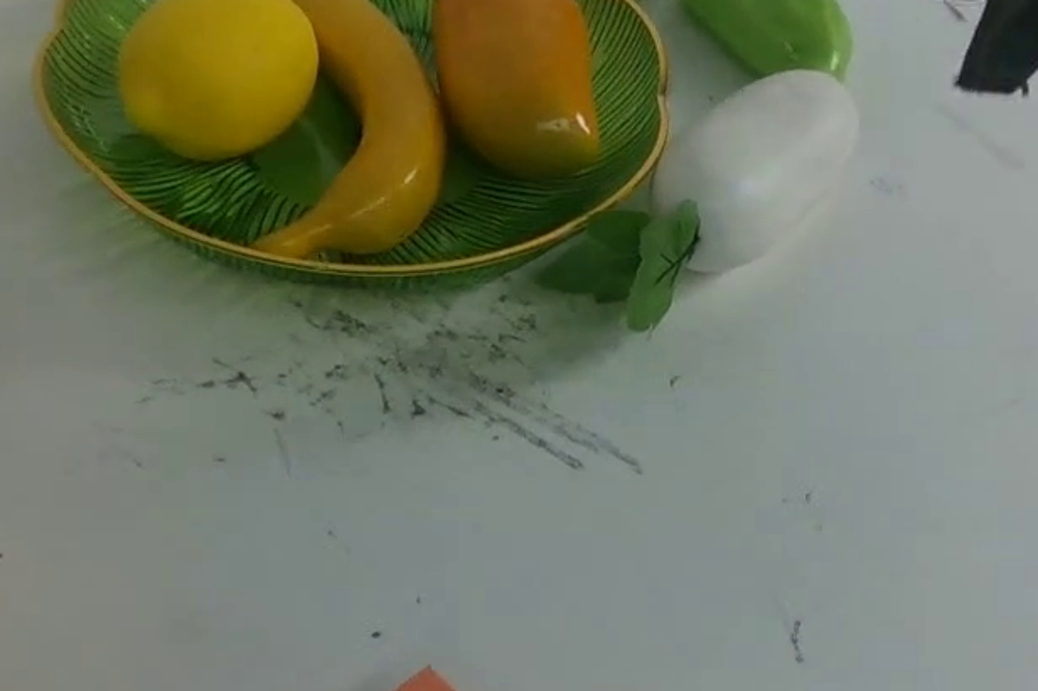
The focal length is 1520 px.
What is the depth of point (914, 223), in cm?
62.8
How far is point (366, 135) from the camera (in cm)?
56.6
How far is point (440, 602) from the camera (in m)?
0.484
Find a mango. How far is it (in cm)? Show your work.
Position in the image: (506, 24)
Opposite edges: (436, 73), (591, 58)
Size in pixels = √((591 − 436)² + (73 − 58)²) = 156 px
Real size ≈ 6.0 cm
Depth = focal length × real size / size in pixels = 1520 × 6.0 / 156 = 58.5 cm
